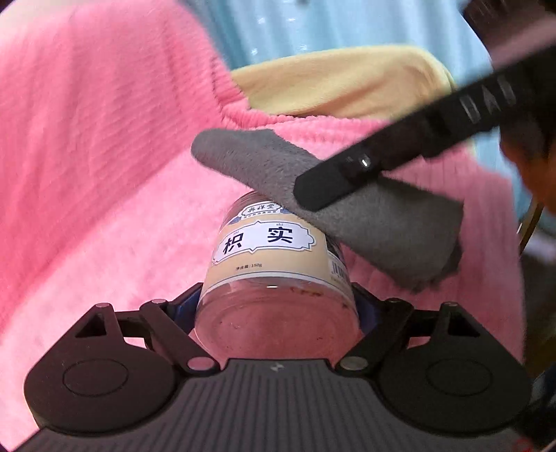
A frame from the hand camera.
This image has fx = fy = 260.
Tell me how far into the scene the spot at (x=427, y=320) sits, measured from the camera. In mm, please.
Depth: 82 millimetres.
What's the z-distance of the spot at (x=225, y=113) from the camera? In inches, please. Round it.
The depth is 19 inches.
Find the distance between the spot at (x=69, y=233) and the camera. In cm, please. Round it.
Depth: 27 centimetres.
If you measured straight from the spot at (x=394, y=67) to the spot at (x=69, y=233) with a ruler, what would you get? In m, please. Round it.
About 0.56 metres.
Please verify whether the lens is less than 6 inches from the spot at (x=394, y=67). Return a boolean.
false
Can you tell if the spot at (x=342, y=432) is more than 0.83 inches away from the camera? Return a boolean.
true
